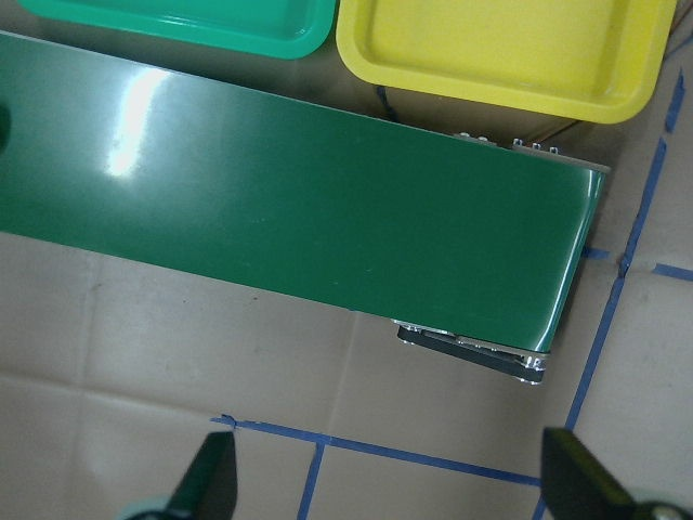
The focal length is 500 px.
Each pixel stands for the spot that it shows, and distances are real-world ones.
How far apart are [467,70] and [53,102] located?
329 mm

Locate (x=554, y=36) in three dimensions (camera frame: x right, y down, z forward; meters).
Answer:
(0.172, -0.188, 0.426)

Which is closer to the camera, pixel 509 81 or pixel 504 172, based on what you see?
pixel 504 172

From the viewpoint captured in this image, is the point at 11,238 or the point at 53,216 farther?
the point at 11,238

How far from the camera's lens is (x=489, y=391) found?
493mm

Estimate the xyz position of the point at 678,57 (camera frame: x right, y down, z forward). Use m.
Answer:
(0.282, -0.172, 0.431)

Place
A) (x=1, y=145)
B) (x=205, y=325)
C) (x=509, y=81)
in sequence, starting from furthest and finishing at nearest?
(x=205, y=325), (x=509, y=81), (x=1, y=145)

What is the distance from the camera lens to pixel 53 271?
18.34 inches

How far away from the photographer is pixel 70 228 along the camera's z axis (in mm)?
386

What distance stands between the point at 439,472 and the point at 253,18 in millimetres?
463

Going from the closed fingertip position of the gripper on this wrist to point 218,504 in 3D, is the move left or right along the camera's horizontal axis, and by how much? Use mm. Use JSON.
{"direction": "left", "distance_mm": 45}

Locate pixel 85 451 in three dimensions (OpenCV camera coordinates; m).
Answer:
(-0.271, 0.197, 0.504)

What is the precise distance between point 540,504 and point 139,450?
416 millimetres

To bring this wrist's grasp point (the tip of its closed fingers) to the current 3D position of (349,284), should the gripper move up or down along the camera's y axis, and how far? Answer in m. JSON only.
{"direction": "up", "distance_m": 0.038}

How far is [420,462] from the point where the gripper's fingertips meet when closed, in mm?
383

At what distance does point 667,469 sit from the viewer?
512mm

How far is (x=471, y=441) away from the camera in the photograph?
1.653 feet

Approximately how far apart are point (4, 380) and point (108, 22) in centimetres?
35.4

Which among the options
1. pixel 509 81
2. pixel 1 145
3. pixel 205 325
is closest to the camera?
pixel 1 145

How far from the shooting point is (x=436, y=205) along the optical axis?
38.4 cm

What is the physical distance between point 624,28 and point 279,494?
542 mm

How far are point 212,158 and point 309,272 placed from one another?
0.113 m

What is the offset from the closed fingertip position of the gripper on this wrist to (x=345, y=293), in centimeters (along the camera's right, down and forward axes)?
(-1.6, -3.1, 23.8)

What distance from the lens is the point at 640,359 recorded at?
1.597 ft

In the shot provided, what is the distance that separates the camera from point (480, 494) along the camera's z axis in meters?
0.516

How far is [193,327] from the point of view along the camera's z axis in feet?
1.568
